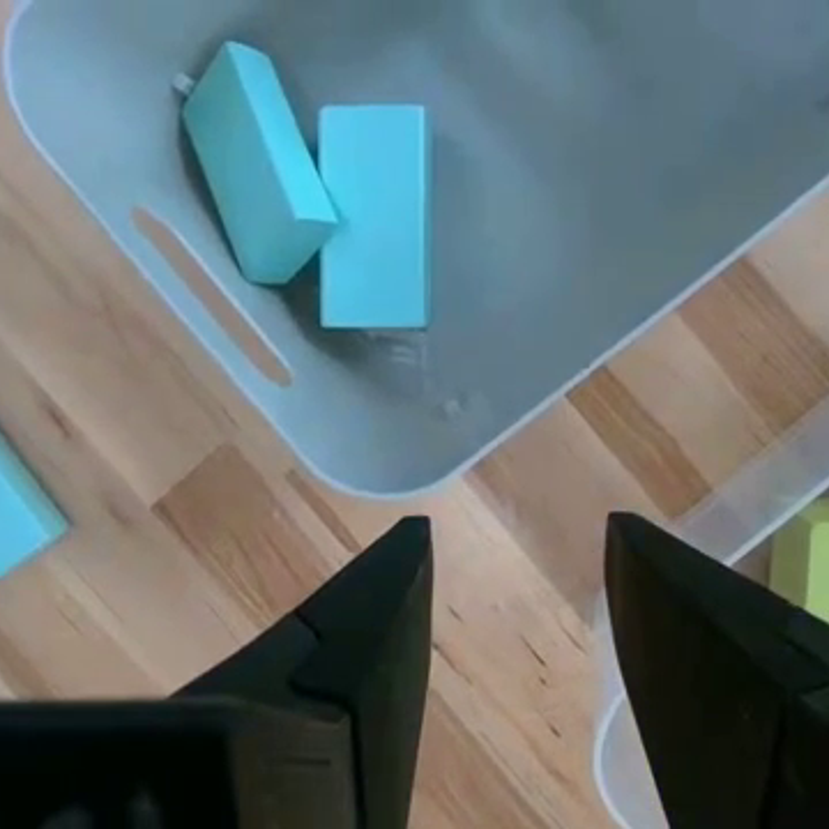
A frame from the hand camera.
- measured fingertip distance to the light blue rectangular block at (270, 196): 5 in
